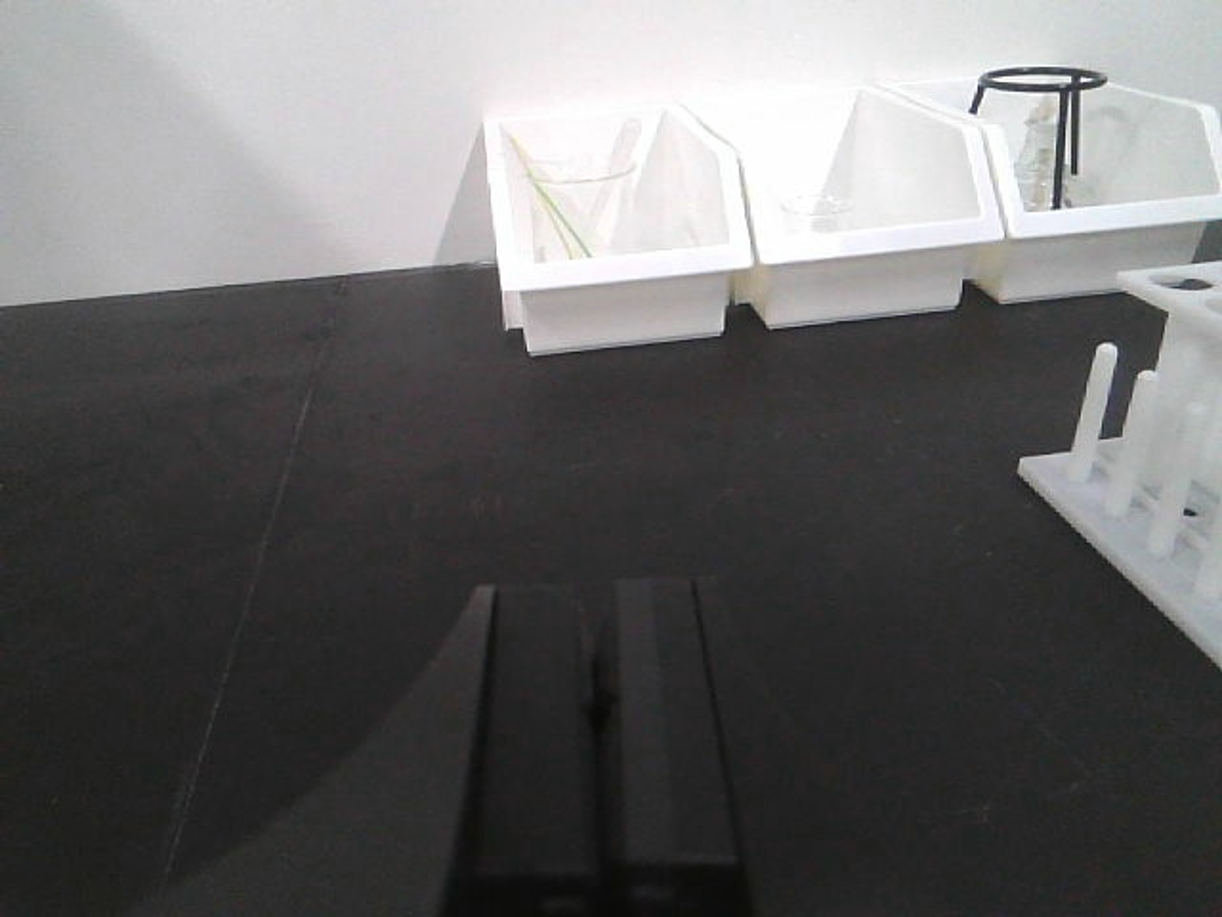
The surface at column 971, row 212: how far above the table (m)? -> 0.068 m
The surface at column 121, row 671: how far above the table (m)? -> 0.000 m
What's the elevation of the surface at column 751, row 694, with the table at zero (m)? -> 0.186 m
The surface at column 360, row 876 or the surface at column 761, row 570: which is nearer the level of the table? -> the surface at column 761, row 570
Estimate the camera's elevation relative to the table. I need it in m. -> 0.254 m
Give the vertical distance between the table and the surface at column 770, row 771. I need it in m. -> 0.189 m
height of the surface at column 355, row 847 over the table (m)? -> 0.196 m
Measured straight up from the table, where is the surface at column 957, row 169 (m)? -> 0.089 m
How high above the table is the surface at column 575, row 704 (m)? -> 0.187 m
